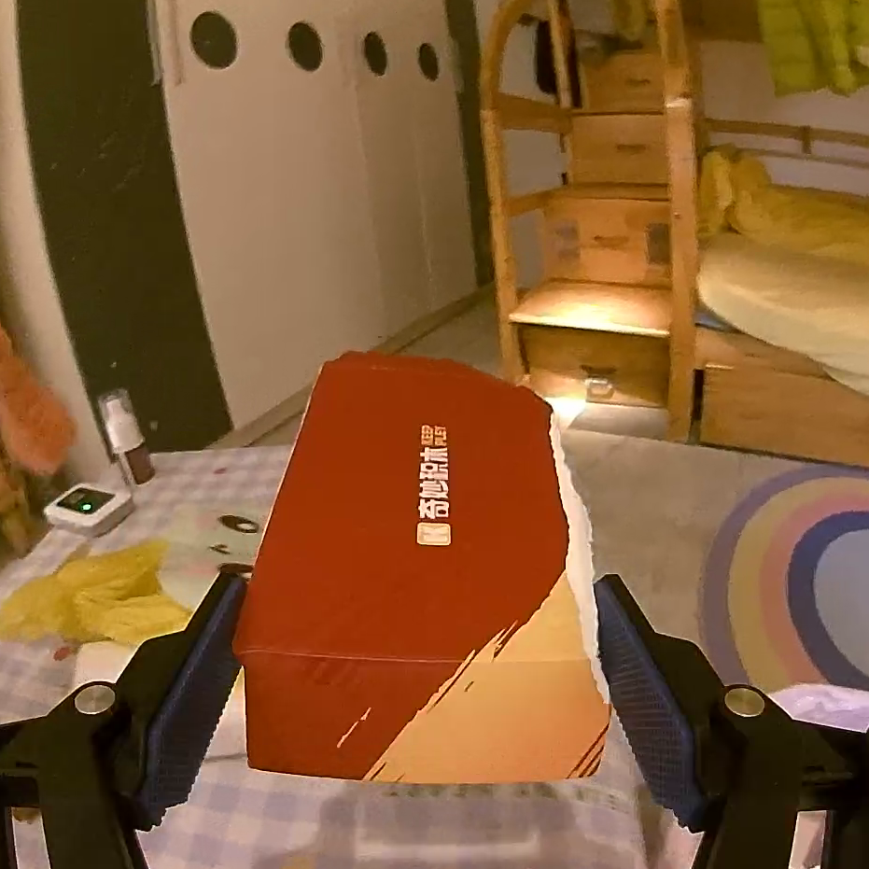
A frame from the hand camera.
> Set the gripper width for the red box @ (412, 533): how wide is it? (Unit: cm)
7.2 cm
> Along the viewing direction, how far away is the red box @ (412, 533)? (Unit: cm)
12.9 cm
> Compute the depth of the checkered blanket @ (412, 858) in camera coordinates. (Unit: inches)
7.6 in
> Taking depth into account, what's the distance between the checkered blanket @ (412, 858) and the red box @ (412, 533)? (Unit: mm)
164 mm
